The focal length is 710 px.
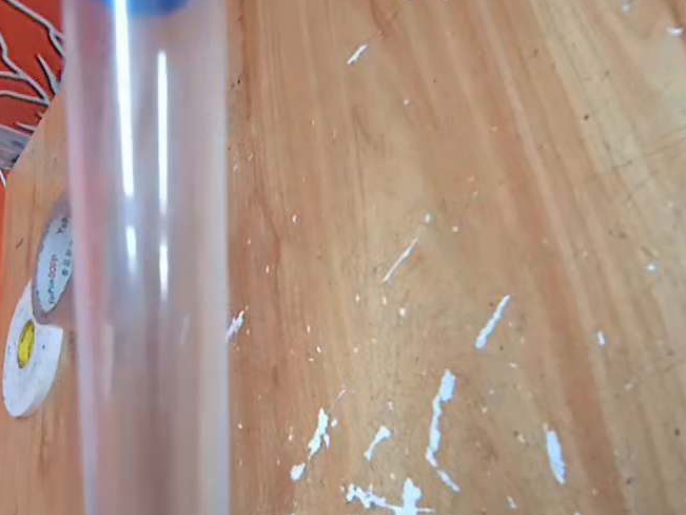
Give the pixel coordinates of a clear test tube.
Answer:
(148, 353)

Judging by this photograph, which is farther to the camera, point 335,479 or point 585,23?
point 335,479

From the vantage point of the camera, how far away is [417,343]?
10.82 inches

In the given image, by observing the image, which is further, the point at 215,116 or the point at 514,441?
the point at 514,441

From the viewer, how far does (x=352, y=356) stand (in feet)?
0.973

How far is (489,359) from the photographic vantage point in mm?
251

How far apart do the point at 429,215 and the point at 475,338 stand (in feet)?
0.172

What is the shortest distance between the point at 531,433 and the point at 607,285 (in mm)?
46

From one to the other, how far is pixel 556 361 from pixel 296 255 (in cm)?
14.1

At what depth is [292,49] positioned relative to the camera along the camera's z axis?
388mm

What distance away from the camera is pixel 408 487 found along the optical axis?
260 millimetres

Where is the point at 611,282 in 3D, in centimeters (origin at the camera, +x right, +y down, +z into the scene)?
(7.4, 0.8, 22.9)

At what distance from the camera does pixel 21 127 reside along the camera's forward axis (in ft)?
2.778

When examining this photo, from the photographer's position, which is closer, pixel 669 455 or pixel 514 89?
pixel 669 455

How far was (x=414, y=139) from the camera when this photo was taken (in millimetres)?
305

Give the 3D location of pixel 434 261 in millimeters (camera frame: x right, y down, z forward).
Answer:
(31, 2, 279)

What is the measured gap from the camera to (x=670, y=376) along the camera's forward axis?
0.211 metres

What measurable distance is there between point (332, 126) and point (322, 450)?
5.54 inches
